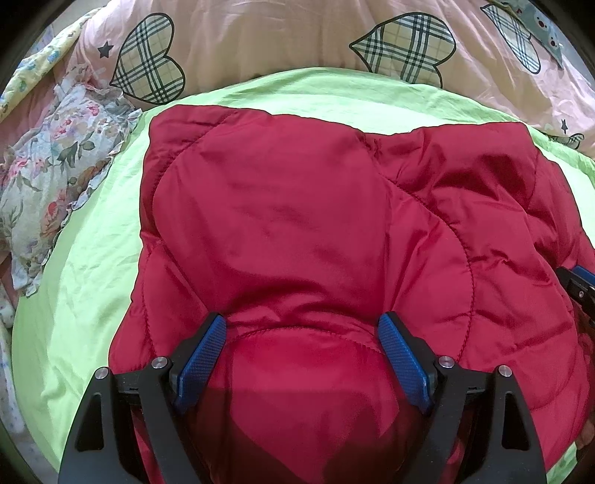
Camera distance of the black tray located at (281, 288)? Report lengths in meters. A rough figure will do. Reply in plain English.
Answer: I don't see a black tray.
Point to a red quilted jacket, then give the depth in meters.
Answer: (298, 231), 0.12 metres
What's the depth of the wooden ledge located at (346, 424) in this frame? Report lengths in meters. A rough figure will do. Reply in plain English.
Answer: I don't see a wooden ledge.
